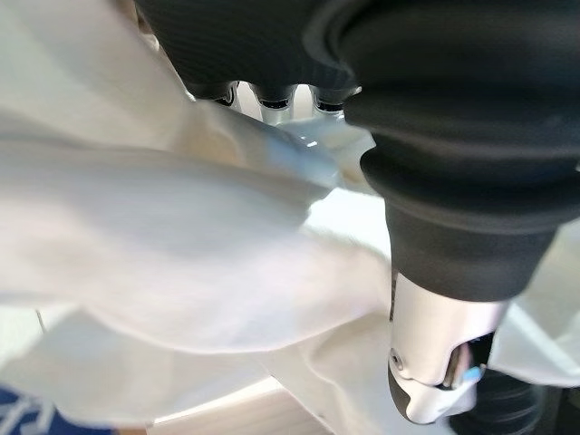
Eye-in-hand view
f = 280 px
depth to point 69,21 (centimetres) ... 12.0
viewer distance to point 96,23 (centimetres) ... 12.1
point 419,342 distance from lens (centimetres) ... 7.5
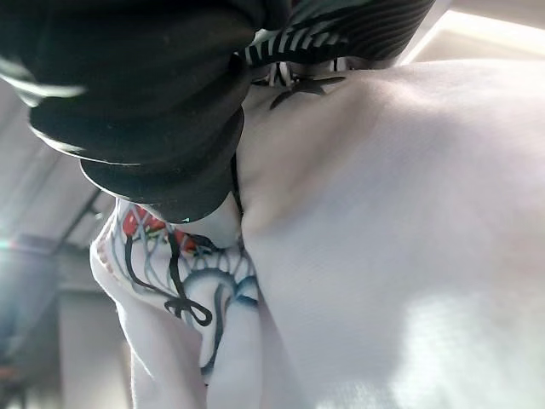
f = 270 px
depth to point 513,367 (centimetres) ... 7.4
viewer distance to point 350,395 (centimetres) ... 9.0
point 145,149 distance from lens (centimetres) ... 6.7
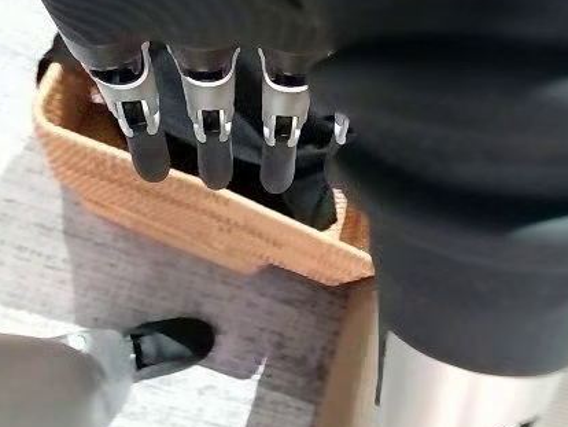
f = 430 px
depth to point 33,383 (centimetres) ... 17.3
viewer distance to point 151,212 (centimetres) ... 47.2
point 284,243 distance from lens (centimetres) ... 44.8
